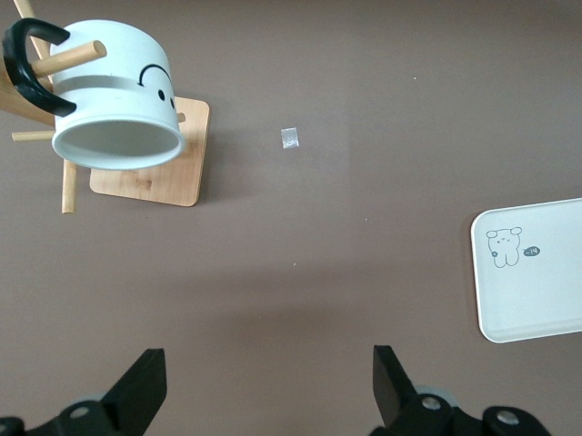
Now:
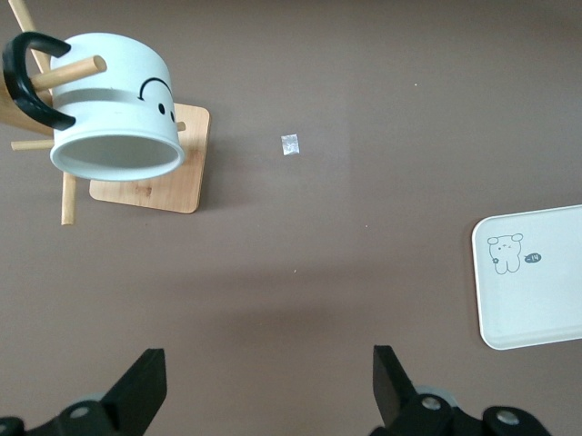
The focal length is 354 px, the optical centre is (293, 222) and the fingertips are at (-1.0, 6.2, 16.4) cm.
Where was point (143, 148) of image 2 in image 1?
[143, 134]
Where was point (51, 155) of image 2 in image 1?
[53, 142]
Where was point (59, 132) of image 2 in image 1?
[60, 118]
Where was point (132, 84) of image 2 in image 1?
[131, 70]
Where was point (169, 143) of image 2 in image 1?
[169, 129]
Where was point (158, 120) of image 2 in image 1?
[158, 106]
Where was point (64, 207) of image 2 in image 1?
[64, 195]
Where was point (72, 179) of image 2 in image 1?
[72, 168]
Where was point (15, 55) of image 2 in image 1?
[15, 42]
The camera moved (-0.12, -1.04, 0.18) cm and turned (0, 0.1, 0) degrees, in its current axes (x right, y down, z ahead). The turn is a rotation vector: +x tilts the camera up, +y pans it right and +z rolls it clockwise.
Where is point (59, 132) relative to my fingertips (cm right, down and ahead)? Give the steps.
In image 1: (60, 118)
Lens distortion: small
Corrected for the turn = (60, 118) rotated by (0, -0.1, 0) degrees = (59, 118)
Parallax in y = 118 - 132 = -14 px
Pixels from centre = 118 - 222 = -104 px
Depth = (focal length * move down - pixels from centre * move ahead) / parallax = (354 * (-1.04) - (-104) * 0.18) / (-14) = (-368.16 - (-18.72)) / (-14) = -349.44 / (-14) = 25.0 cm
Right of the camera ~ -16.8 cm
Down from the camera ~ -6.4 cm
Offset = (right, down, depth) - fingertips = (-16.8, -6.4, 25.0) - (-1.0, 6.2, 16.4) = (-15.8, -12.6, 8.6) cm
Would the fingertips close on that exact spot? no
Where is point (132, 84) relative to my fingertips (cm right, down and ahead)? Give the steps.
In image 1: (131, 70)
Lens distortion: small
Corrected for the turn = (131, 70) rotated by (0, -0.1, 0) degrees = (130, 70)
Parallax in y = 70 - 84 = -14 px
Pixels from centre = 70 - 222 = -152 px
Depth = (focal length * move down - pixels from centre * move ahead) / parallax = (354 * (-1.04) - (-152) * 0.18) / (-14) = (-368.16 - (-27.36)) / (-14) = -340.8 / (-14) = 24.3 cm
Right of the camera ~ -11.3 cm
Down from the camera ~ -9.6 cm
Offset = (right, down, depth) - fingertips = (-11.3, -9.6, 24.3) - (-1.0, 6.2, 16.4) = (-10.3, -15.8, 7.9) cm
Would the fingertips close on that exact spot? no
